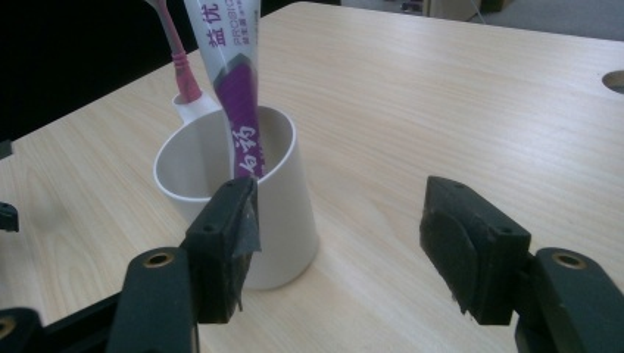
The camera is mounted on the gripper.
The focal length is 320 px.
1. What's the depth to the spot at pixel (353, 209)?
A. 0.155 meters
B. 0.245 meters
B.
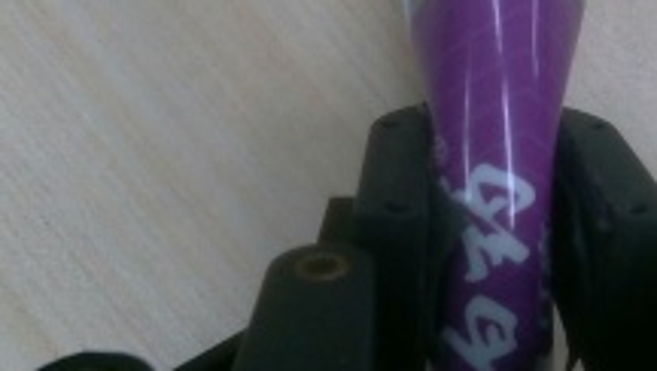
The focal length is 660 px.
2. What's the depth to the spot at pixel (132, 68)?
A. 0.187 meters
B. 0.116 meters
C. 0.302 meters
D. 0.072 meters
B.
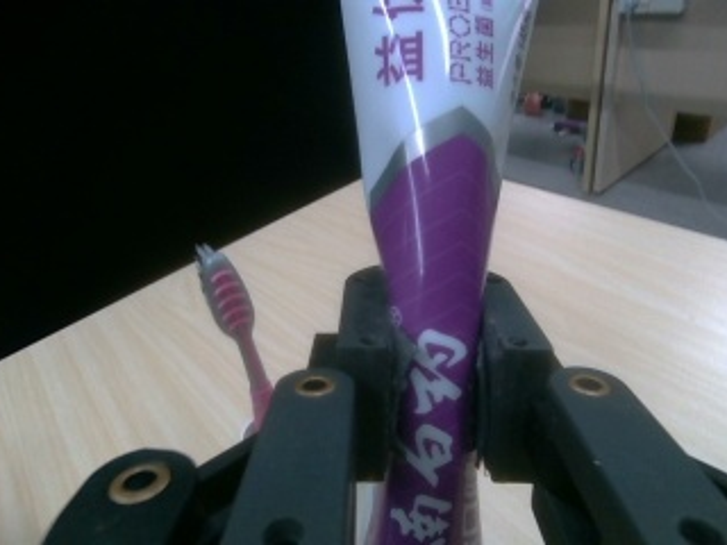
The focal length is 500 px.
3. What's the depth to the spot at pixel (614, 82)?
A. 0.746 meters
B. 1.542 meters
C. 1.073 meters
B.
